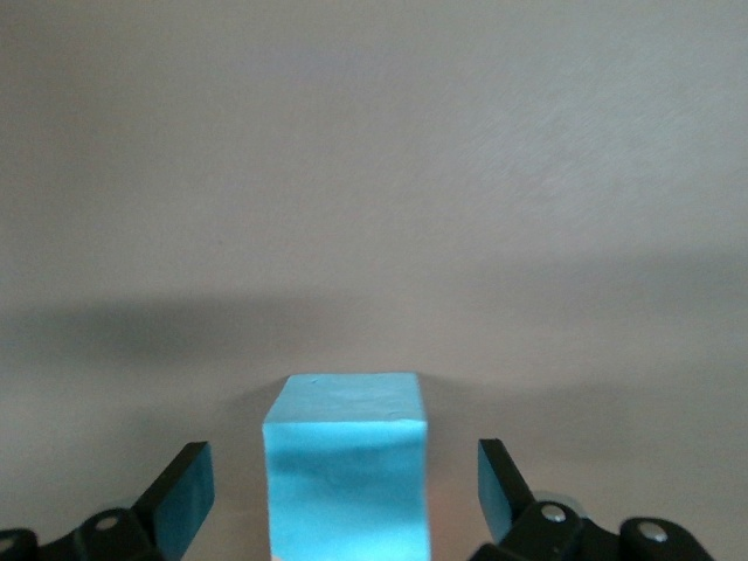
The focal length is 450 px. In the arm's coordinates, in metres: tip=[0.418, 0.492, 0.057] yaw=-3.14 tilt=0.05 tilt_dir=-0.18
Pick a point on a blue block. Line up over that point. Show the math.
Blue block: pixel (341, 466)
Where the gripper would land: (346, 446)
Offset right in the image ≈ -0.002 m
Offset up in the image ≈ -0.007 m
Image right, in the arm's axes = (cos(yaw), sin(yaw)) = (cos(-3.14), sin(-3.14)) = (-1.000, -0.002)
Image up, in the arm's axes = (-sin(yaw), cos(yaw)) = (0.002, -1.000)
Move = offset right · image right + offset up · image up = -0.002 · (-1.000, -0.002) + (-0.007) · (0.002, -1.000) = (0.002, 0.007) m
Goal = tip + move = (0.418, 0.492) + (0.002, 0.007) = (0.420, 0.499) m
Length of the move = √(0.002² + 0.007²) = 0.007 m
Lined up already (within 0.02 m)? 0.007 < 0.02, so yes
